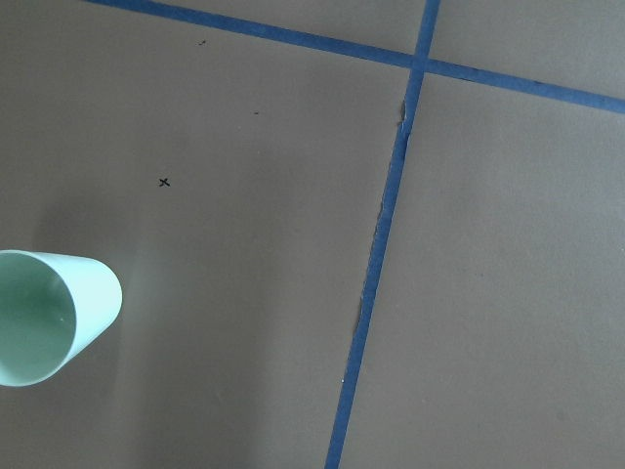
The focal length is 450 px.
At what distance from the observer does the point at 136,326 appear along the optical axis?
1.095 ft

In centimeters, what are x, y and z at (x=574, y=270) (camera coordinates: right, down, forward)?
(19.2, 2.7, 33.2)

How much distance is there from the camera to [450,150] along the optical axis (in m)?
0.330

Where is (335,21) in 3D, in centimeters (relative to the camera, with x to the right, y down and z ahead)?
(1.6, -15.4, 32.9)

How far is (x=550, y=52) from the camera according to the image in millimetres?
328

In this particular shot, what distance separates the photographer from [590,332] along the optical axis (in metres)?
0.333

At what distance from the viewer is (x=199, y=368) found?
33.4 cm

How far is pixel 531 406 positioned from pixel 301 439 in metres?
0.173

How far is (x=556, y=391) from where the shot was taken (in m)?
0.334

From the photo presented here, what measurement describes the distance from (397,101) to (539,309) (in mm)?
185

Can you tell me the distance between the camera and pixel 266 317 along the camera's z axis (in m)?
0.334

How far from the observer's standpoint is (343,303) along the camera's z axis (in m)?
0.333

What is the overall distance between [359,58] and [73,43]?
0.210 metres

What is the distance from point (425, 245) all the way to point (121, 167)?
23.0 cm

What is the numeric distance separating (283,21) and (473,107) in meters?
0.152

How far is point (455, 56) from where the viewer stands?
1.079ft

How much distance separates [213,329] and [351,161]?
16.0 centimetres

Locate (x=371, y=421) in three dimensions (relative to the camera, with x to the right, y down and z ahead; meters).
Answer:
(0.043, 0.140, 0.335)
